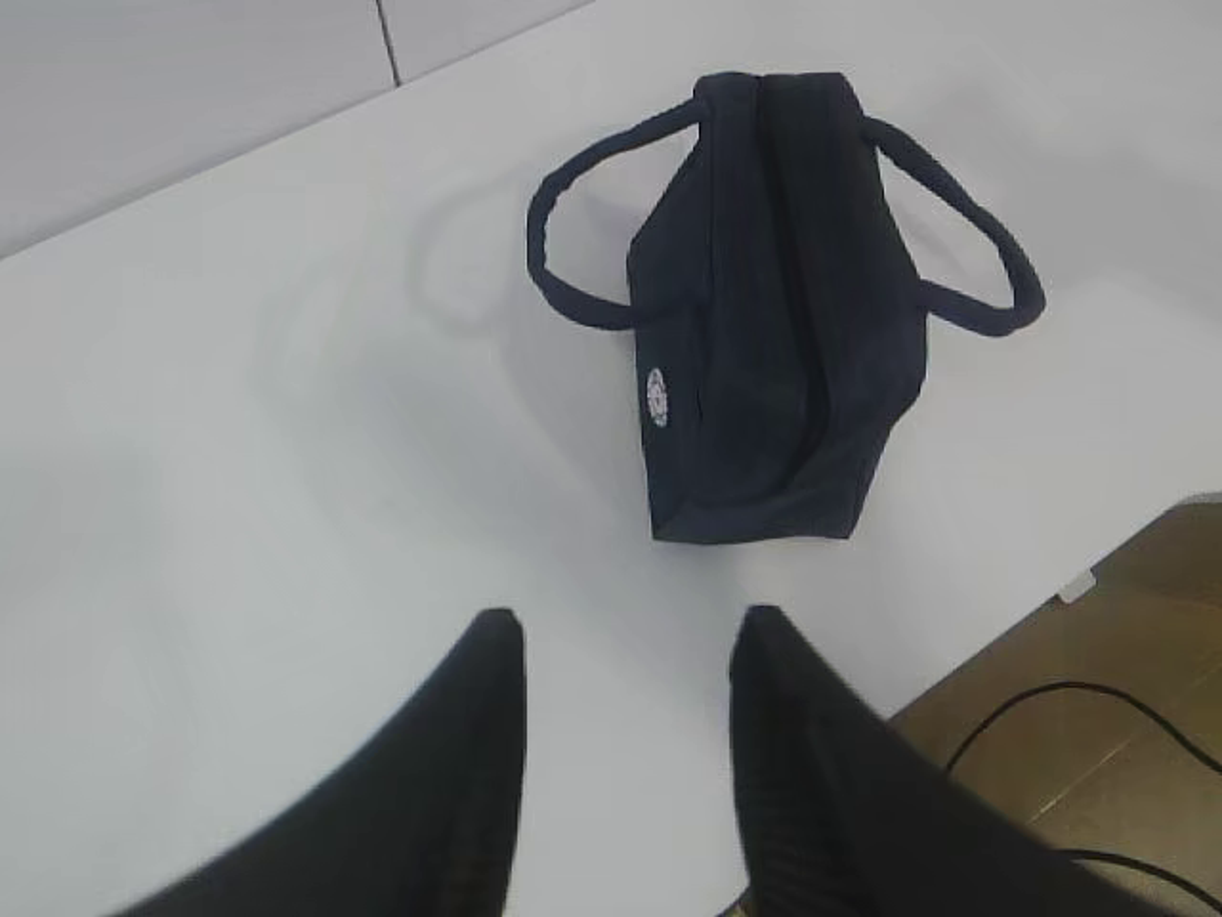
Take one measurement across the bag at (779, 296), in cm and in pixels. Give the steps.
Real size ~ 20.0 cm
Edge pixels: (667, 111), (877, 457)
Apparent size = sqrt((877 - 667)**2 + (457 - 111)**2) = 405 px
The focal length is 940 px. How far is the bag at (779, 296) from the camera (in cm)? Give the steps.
Depth = focal length * real size / apparent size = 940 * 20.0 / 405 = 46.4 cm
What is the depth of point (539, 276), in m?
0.489
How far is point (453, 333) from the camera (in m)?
0.613
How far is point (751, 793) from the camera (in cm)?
10.6
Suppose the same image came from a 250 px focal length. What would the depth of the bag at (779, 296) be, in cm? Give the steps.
Depth = focal length * real size / apparent size = 250 * 20.0 / 405 = 12.3 cm
